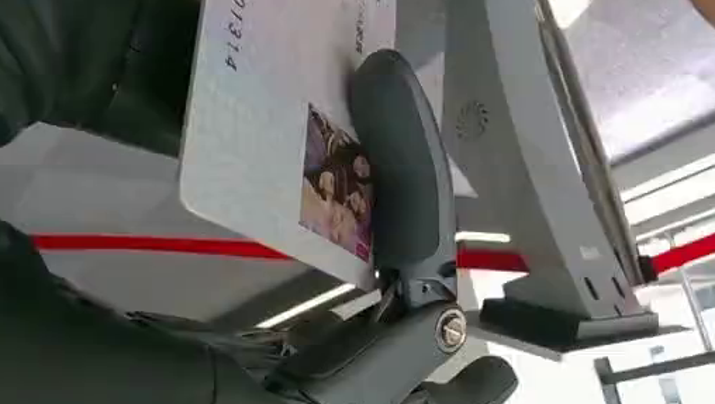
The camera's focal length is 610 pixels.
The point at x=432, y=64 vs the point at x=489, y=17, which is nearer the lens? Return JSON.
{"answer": "point at x=489, y=17"}

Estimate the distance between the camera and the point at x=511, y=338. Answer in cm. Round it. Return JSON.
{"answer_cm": 105}

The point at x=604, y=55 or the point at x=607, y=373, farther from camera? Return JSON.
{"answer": "point at x=607, y=373"}

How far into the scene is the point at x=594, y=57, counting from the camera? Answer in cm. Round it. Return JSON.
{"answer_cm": 225}

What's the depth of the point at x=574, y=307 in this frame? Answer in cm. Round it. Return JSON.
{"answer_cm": 111}

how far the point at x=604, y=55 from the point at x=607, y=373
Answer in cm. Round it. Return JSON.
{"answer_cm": 248}

